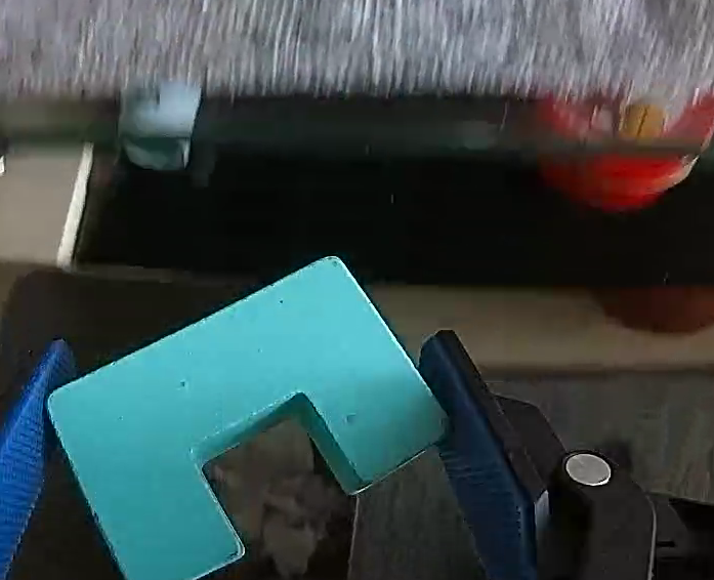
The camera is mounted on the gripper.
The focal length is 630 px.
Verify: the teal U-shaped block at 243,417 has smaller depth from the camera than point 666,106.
Yep

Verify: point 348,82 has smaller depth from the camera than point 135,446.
Nope

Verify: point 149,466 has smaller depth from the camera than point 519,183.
Yep

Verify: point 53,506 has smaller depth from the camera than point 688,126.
Nope

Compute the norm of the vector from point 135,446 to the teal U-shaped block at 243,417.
18 mm

